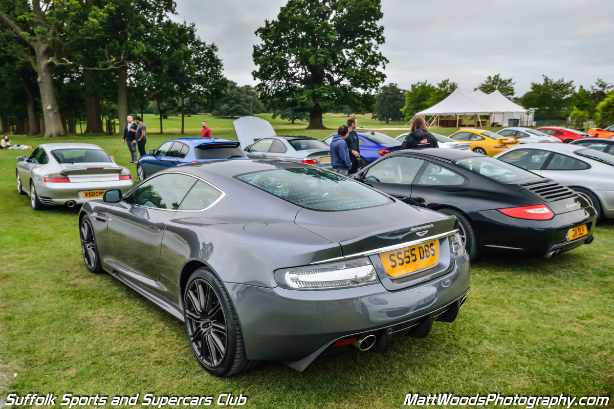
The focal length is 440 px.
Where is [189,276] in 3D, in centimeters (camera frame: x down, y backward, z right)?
(52, -324, -86)

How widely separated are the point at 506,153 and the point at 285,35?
4531cm

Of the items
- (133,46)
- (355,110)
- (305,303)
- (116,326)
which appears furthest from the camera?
(355,110)

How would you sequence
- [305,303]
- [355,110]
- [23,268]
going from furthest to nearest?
[355,110]
[23,268]
[305,303]

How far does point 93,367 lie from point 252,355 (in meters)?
1.22

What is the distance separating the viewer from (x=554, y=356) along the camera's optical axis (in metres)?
3.16

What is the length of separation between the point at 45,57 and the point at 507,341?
138ft

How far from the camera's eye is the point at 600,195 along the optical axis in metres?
7.09

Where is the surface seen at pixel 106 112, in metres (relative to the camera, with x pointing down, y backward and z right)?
(-13.18, -63.75, -28.83)

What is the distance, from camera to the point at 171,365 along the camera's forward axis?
10.2 feet

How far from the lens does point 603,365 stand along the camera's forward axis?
300 centimetres

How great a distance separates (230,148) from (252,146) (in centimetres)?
432

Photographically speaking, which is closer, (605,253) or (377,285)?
(377,285)

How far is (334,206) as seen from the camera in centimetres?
314

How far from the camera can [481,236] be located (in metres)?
5.12

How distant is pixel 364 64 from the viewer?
50156 millimetres

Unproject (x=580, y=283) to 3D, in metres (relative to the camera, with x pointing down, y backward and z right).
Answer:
(0.83, -4.68, 2.90)

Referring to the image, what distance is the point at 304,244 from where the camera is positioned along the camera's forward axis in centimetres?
258

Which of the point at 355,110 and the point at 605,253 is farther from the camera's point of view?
the point at 355,110

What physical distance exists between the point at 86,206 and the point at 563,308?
505 cm

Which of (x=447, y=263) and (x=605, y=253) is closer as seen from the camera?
(x=447, y=263)

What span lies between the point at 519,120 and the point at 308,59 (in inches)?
1158

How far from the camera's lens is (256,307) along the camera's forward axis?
2.59 m
